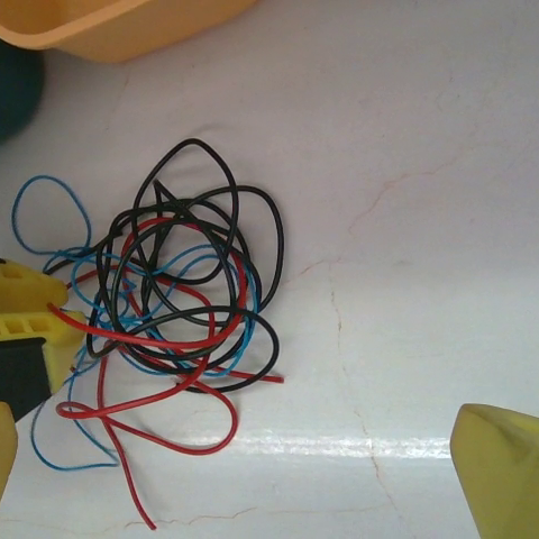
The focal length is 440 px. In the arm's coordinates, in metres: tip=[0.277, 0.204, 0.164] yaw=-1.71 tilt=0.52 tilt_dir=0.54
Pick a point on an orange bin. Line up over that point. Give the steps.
Orange bin: pixel (101, 30)
Going straight down, the gripper lands at: (327, 313)
Offset right in the image: about -0.097 m
Offset up in the image: about 0.136 m
Image right, in the arm's axes = (cos(yaw), sin(yaw)) = (cos(-1.71), sin(-1.71)) = (-0.139, -0.990)
Image up, in the arm's axes = (-sin(yaw), cos(yaw)) = (0.990, -0.139)
Move = offset right * image right + offset up * image up = -0.097 * (-0.139, -0.990) + 0.136 * (0.990, -0.139) = (0.148, 0.077) m
Goal = tip + move = (0.277, 0.204) + (0.148, 0.077) = (0.425, 0.281) m
Length of the move = sqrt(0.148^2 + 0.077^2) = 0.167 m
Lined up to begin with (within 0.02 m)? 0.167 >= 0.02, so no
